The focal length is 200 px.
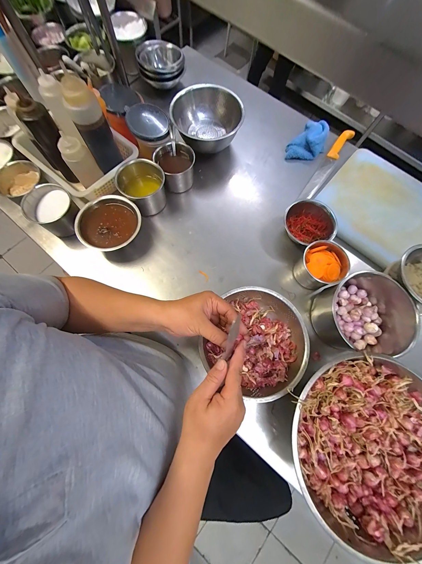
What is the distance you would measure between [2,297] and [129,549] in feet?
0.98

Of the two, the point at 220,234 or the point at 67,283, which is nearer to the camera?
the point at 67,283

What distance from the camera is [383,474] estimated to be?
1.319ft

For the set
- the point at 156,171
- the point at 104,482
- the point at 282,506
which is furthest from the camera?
the point at 156,171

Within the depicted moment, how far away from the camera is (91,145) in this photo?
1.846 ft

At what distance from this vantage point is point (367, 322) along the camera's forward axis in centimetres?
52.8

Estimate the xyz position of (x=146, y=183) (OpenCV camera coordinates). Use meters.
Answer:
(-0.215, -0.328, 0.665)

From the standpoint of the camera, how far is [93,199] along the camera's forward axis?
1.939 ft

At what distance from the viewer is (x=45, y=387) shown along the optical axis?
7.49 inches

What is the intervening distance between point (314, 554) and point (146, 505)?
1607 mm

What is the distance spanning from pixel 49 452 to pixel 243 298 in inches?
17.38

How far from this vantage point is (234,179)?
2.338ft

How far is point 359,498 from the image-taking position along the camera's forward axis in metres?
0.40

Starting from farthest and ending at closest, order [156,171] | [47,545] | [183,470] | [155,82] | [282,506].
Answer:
[155,82] → [156,171] → [282,506] → [183,470] → [47,545]

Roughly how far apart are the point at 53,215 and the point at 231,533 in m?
1.79

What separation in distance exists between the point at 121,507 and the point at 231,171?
2.731 feet

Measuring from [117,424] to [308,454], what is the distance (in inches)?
14.74

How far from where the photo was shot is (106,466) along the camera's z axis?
21.8cm

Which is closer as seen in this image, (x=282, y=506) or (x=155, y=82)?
(x=282, y=506)

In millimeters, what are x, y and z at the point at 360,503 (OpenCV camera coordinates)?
(294, 436, 393)

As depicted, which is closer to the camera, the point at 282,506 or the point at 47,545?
the point at 47,545

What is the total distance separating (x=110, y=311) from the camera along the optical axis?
0.34 meters

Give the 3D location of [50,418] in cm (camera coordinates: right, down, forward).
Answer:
(-14.8, 12.6, 18.4)
